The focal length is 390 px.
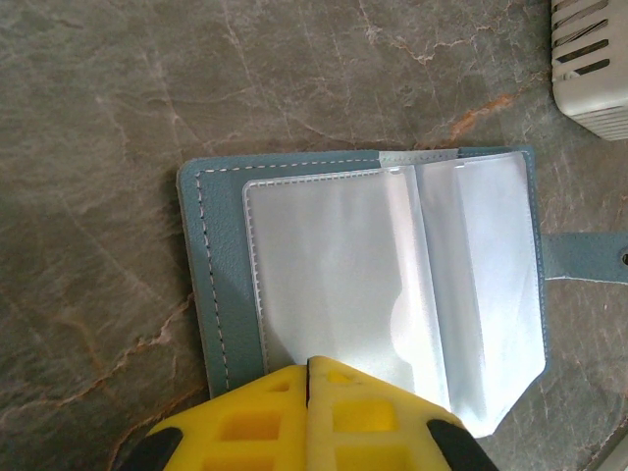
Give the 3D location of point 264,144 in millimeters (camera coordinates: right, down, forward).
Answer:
(-11, -23, 98)

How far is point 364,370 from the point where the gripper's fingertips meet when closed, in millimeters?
19

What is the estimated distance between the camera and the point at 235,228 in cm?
8.8

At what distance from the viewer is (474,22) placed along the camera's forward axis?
16.0 cm

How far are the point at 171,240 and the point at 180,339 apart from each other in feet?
0.070

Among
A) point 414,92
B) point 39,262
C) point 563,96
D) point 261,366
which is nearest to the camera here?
point 39,262

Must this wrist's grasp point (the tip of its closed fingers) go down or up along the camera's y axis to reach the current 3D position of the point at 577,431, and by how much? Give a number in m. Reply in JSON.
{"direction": "down", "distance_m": 0.068}

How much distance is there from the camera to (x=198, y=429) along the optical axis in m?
0.062

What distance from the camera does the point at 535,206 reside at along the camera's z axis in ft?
0.550

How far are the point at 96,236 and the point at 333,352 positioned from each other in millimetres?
62

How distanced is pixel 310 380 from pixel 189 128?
0.061 metres

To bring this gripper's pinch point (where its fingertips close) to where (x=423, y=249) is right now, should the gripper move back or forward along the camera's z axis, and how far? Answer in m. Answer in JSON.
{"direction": "forward", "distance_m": 0.029}

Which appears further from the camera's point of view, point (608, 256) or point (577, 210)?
point (577, 210)

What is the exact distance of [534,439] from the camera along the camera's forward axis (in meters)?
0.175

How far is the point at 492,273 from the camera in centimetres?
13.9

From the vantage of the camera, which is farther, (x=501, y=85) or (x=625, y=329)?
(x=625, y=329)

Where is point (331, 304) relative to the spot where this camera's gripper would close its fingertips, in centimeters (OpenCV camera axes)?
(0.5, -1.7, 0.7)

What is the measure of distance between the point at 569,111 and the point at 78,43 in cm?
22.1

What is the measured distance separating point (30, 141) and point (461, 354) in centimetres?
13.0

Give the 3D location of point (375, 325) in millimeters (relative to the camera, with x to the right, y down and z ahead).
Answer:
(19, 25, 109)

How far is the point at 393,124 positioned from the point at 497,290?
0.072 m

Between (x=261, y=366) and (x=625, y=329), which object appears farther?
(x=625, y=329)

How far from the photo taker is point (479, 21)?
0.163 meters

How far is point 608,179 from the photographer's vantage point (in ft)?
0.817

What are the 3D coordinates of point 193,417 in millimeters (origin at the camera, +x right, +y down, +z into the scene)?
(-20, 31, 66)

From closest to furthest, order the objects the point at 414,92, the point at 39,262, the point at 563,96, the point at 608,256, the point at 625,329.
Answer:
1. the point at 39,262
2. the point at 414,92
3. the point at 608,256
4. the point at 563,96
5. the point at 625,329

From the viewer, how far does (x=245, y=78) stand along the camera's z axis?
0.313ft
